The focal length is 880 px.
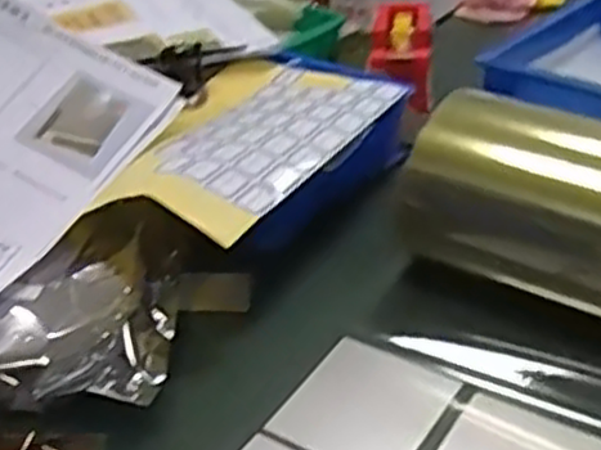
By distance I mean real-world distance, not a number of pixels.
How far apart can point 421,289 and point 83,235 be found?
238 mm

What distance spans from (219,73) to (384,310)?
271mm

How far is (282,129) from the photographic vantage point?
0.655 metres

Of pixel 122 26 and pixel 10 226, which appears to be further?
pixel 122 26

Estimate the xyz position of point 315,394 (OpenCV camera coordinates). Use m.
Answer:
(0.009, 0.104, 0.542)

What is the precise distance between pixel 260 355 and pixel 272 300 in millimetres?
60

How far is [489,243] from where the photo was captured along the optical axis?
2.086 feet

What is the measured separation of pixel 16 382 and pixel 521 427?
298mm

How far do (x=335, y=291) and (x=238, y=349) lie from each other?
0.298 feet

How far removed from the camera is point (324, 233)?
0.688 metres

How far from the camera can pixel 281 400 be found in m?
0.536

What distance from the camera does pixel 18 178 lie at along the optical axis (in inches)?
24.08

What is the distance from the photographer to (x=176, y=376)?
55.0 centimetres

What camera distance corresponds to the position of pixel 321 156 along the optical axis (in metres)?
0.638

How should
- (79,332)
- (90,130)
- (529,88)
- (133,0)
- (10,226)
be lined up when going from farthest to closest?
(133,0)
(529,88)
(90,130)
(10,226)
(79,332)

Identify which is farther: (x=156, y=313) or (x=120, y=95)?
(x=120, y=95)

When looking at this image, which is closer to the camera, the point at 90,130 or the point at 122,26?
the point at 90,130

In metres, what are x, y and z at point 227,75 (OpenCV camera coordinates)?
(-0.065, -0.128, 0.771)

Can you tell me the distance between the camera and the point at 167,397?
53.0cm

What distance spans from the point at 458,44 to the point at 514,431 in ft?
1.912

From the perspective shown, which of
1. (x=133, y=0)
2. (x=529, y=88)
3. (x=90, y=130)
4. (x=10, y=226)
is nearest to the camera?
(x=10, y=226)

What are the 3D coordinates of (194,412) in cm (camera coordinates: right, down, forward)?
(-6.3, 11.3, 52.1)

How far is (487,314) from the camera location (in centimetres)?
62.3
